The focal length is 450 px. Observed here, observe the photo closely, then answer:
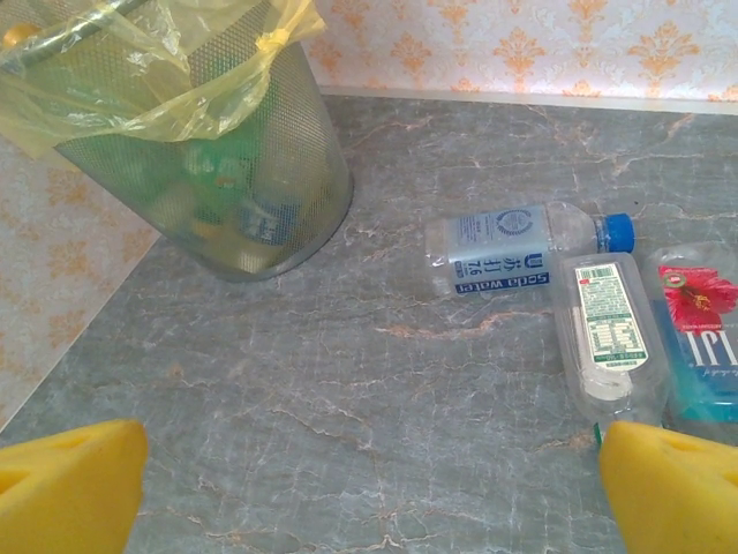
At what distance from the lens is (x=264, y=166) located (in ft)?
1.306

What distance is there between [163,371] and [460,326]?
0.308 m

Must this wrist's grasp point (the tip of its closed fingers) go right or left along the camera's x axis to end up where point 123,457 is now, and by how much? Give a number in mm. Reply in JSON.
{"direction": "left", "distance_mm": 48}

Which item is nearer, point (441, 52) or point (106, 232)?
point (441, 52)

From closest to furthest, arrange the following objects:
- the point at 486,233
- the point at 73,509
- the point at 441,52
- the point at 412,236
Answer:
1. the point at 73,509
2. the point at 486,233
3. the point at 412,236
4. the point at 441,52

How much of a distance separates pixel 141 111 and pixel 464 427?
318 mm

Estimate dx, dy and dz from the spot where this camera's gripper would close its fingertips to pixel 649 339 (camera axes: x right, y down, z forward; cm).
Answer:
(17.3, 0.7, 18.8)

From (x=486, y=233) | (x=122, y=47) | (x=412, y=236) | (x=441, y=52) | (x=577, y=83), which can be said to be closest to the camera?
(x=122, y=47)

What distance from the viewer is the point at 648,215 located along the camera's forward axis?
38.9 cm

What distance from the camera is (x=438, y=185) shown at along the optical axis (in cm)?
48.7

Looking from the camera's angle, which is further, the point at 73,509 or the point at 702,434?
the point at 702,434

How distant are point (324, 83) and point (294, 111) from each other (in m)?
0.335

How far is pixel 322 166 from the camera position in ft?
1.492

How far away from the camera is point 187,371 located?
45.5 centimetres

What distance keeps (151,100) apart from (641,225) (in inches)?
15.49

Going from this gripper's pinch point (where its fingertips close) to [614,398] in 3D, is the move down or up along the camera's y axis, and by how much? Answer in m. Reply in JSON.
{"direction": "down", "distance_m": 0.040}

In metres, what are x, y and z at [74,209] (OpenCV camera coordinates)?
(-0.383, -0.081, 0.571)

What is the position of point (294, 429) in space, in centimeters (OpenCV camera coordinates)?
(-6.7, 13.3, 38.2)

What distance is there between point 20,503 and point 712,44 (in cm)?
56.8

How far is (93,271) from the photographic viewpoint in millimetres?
610

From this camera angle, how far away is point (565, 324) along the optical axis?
1.022 ft

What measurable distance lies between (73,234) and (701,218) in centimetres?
69.2

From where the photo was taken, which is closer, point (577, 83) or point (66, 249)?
point (577, 83)

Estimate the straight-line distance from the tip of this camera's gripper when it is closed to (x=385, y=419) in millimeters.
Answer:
281

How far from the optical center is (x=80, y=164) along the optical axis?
35.7 cm

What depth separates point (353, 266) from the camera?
1.514ft

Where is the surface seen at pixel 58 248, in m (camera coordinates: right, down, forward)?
(-0.400, -0.031, 0.566)
